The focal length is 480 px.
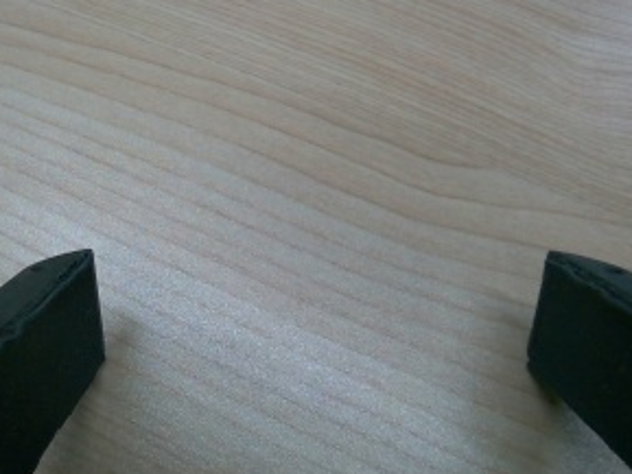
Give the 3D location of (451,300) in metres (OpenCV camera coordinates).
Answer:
(0.029, 0.014, 0.107)

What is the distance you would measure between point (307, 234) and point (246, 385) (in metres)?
0.037

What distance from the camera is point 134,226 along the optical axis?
109 millimetres

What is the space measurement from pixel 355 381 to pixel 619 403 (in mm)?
44

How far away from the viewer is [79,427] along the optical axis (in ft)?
0.290

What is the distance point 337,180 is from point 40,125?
0.080 meters

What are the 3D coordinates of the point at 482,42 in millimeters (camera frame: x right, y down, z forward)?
(49, -58, 146)

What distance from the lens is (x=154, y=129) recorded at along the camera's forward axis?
0.123 metres

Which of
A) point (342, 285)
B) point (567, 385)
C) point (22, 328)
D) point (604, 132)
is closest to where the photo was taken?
point (22, 328)

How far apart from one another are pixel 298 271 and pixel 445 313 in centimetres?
3.3

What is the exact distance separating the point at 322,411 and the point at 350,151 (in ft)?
0.210

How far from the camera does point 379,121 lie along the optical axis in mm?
129

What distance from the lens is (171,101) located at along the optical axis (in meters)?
0.127

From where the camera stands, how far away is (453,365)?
3.94 inches

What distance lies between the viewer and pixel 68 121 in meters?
0.122

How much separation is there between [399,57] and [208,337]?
0.096 meters

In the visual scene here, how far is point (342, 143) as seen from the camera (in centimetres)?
12.5

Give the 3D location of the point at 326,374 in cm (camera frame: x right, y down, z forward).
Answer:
(0.2, 2.8, 9.7)

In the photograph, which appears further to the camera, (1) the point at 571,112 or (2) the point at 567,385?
(1) the point at 571,112

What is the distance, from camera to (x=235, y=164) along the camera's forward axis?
4.69 inches

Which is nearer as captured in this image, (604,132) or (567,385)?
(567,385)

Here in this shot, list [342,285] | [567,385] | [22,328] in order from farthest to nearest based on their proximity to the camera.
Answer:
1. [342,285]
2. [567,385]
3. [22,328]
